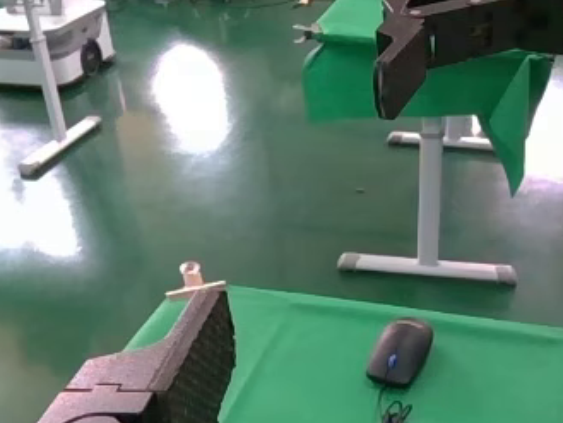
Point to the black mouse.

x=397, y=351

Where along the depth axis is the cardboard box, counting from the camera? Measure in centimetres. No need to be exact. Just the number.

Not found.

